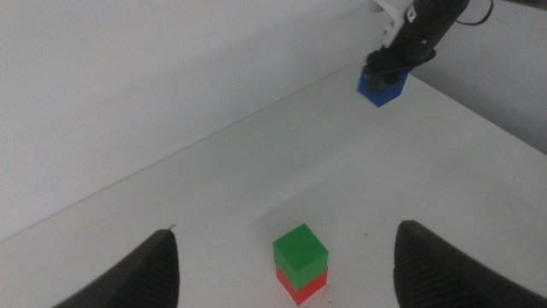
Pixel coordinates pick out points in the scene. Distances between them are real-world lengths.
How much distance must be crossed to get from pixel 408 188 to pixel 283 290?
10.87 inches

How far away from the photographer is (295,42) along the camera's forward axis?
2.545 ft

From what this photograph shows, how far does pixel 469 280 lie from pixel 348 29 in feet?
2.757

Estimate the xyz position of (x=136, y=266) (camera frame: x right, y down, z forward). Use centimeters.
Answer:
(-3.2, 2.6, 9.2)

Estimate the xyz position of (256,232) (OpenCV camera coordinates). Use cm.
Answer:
(-2.6, 12.6, 62.4)

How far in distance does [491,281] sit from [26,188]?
665 mm

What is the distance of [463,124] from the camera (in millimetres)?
755

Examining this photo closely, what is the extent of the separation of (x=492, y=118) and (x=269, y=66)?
1.780ft

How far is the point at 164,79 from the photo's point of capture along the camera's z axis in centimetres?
63.2

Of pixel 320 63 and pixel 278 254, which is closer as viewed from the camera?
pixel 278 254

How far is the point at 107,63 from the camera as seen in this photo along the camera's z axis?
21.89 inches

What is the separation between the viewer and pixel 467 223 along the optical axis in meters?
0.609

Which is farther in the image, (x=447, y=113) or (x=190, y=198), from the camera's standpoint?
(x=447, y=113)

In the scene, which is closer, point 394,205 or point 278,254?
point 278,254

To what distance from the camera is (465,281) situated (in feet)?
0.269

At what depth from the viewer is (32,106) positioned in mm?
526

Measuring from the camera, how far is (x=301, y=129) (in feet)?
2.583

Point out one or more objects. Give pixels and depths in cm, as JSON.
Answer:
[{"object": "blue cube", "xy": [382, 85], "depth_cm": 53.0}]
